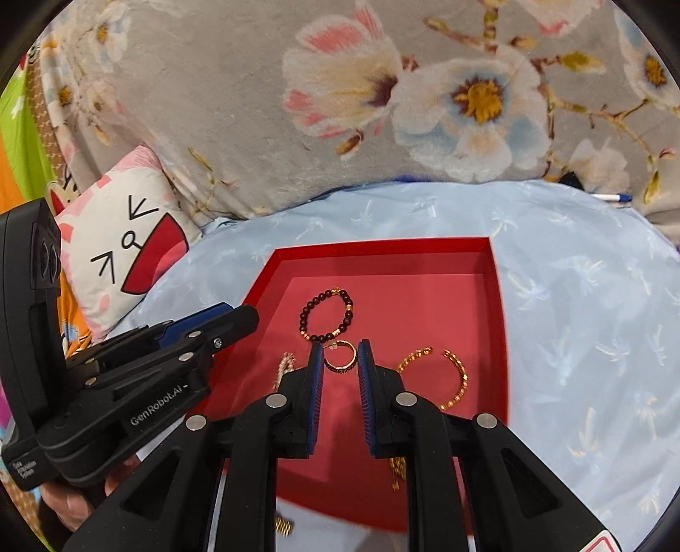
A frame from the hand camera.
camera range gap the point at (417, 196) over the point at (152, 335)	20.3 cm
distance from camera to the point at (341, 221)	36.2 cm
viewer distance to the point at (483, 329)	21.1 cm
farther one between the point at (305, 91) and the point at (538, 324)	the point at (305, 91)
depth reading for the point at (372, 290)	28.3 cm
